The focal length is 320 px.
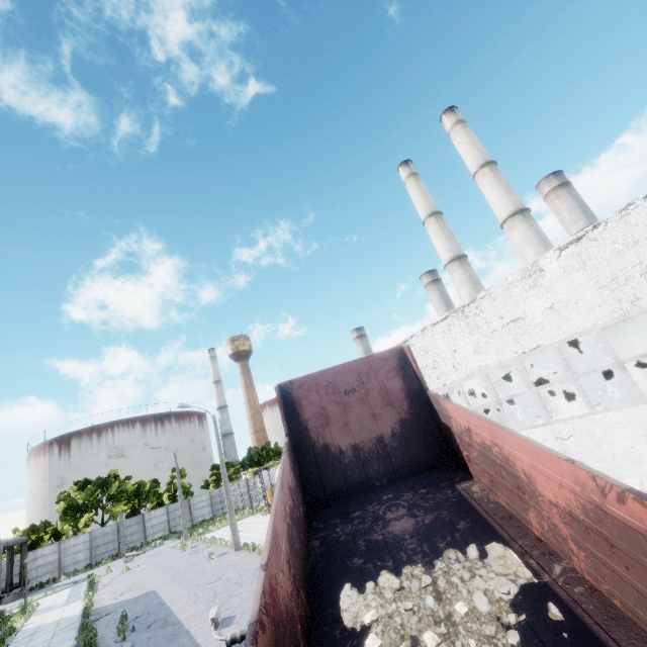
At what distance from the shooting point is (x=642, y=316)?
2234 cm

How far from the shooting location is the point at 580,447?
10469 mm

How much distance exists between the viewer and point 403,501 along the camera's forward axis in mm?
5523

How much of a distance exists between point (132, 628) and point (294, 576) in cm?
1489

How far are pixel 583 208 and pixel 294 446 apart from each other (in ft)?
268

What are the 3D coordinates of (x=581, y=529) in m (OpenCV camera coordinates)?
(2.52, 2.01, 3.16)

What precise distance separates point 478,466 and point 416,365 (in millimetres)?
2285

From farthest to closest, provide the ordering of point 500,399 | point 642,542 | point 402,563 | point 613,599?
point 500,399 > point 402,563 > point 613,599 > point 642,542

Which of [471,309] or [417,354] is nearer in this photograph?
[471,309]

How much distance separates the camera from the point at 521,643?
293cm

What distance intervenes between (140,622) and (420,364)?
1650 centimetres

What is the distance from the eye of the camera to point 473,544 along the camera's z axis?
13.6 ft

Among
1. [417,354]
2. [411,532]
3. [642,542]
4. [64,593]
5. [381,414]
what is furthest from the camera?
[64,593]

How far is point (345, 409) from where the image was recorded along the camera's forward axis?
6949 mm

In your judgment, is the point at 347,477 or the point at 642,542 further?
the point at 347,477

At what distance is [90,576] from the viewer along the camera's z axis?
27.7 meters

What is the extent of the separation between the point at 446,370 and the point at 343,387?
346 inches

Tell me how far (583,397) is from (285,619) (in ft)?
37.5

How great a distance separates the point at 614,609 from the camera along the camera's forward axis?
2977 millimetres

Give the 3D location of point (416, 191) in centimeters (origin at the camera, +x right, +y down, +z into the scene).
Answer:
(1098, -1566, 3841)

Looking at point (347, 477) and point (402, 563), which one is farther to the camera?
point (347, 477)

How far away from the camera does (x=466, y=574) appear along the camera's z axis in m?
3.75

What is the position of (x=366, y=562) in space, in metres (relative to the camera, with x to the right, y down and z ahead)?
(0.59, 3.28, 4.44)
